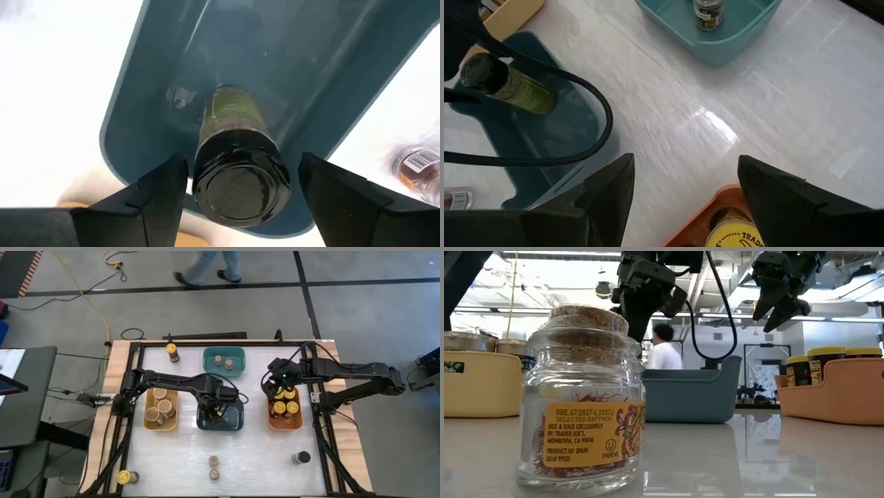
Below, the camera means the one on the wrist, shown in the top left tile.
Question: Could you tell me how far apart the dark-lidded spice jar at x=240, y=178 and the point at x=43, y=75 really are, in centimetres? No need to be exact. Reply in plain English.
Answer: ~18 centimeters

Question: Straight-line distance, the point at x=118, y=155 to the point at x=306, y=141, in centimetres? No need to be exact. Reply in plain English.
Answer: I'd say 14 centimeters.

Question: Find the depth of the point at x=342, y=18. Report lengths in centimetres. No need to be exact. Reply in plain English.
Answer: The camera is 16 centimeters from the point at x=342, y=18.

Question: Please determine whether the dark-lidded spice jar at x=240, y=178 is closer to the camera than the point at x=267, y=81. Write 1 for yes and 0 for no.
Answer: 1

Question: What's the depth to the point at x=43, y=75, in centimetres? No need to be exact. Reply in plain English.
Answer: That's 17 centimeters.

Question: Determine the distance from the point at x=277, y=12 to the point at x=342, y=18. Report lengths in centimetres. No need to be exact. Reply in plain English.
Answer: Best guess: 5 centimeters.

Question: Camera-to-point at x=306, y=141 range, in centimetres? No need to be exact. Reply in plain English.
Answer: Looks like 18 centimeters.

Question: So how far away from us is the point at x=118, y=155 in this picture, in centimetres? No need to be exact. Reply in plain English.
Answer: Approximately 12 centimeters.

